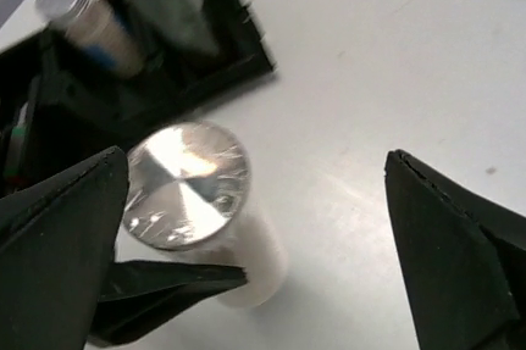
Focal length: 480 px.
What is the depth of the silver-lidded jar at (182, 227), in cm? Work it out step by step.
Physical size ≈ 5.4 cm
Edges: (144, 243), (251, 200)
Apparent size = √((251 − 144)² + (243 − 200)²) = 115 px
Distance from the camera = focal length × physical size ÷ apparent size = 480 × 5.4 ÷ 115 = 22.5 cm
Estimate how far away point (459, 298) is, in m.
0.091
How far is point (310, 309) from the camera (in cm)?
46.3
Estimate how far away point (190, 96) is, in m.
0.548
